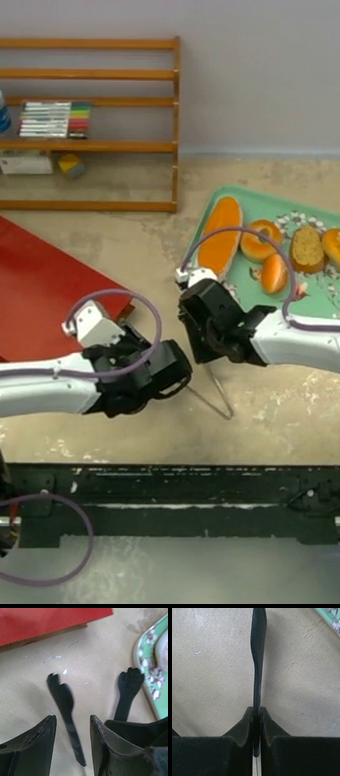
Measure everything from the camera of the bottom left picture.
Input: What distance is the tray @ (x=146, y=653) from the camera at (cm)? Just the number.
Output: 28.4
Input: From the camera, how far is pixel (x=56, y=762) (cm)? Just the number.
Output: 20.8
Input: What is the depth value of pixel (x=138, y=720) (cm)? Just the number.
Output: 29.2
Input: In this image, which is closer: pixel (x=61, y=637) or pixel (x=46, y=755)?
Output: pixel (x=46, y=755)
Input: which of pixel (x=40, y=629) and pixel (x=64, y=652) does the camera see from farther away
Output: pixel (x=64, y=652)
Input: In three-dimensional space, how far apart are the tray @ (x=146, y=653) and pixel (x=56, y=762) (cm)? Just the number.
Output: 24.3
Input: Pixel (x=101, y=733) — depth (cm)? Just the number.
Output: 9.6
